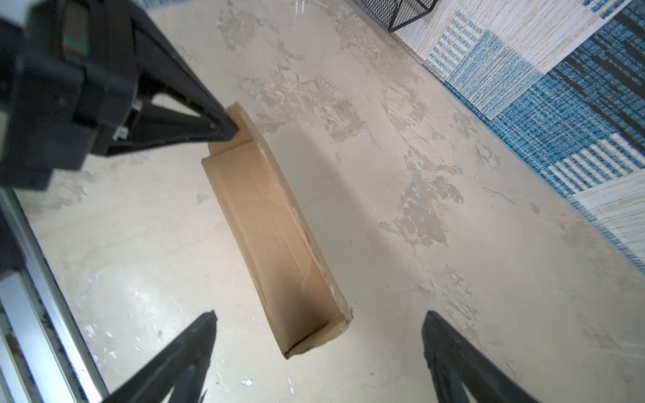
Horizontal alignment with the box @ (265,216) requires moving which way, left or right? Tell me briefly.
Answer: Confirmed: left.
Give me the range from the camera to the box. Round it. Tell me briefly.
Answer: Approximately 7 in.
